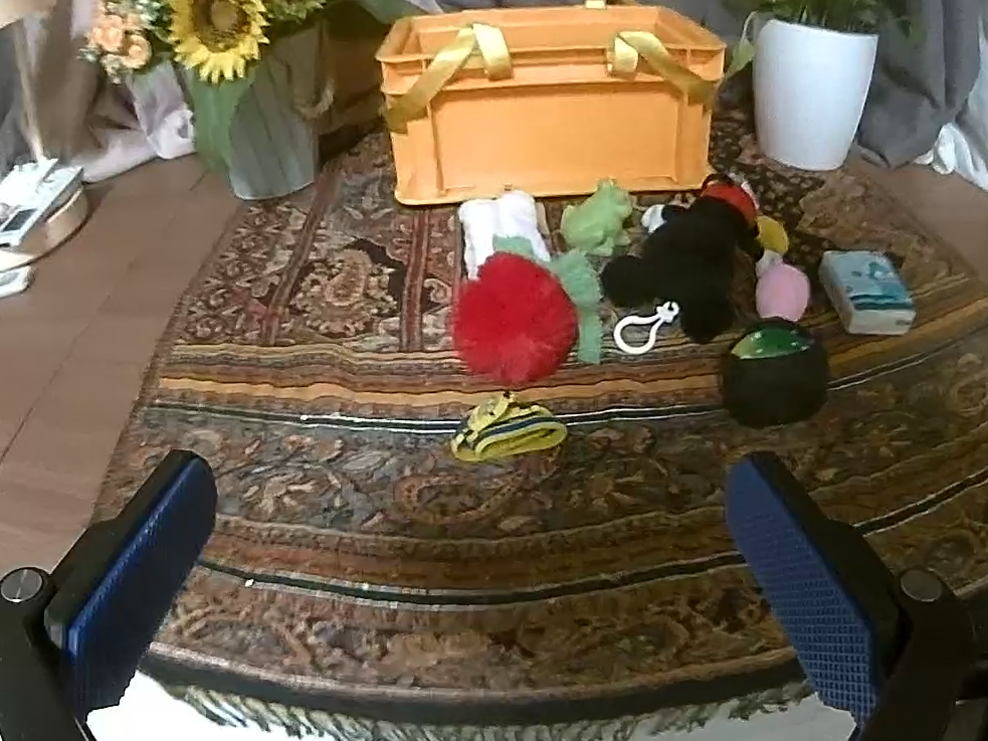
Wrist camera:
Is it the red fuzzy plush located at [514, 310] or the rug located at [379, 587] that's closer to the camera?
(1) the red fuzzy plush (2) the rug
Answer: 2
How wide should I open the fingers to get around the red fuzzy plush located at [514, 310]?
(1) 4 centimetres (2) 7 centimetres (3) 2 centimetres
Answer: 2
What's nearer the camera in this picture, the black mouse plush located at [680, 264] or the orange crate located at [580, 97]?
(1) the black mouse plush (2) the orange crate
Answer: 1
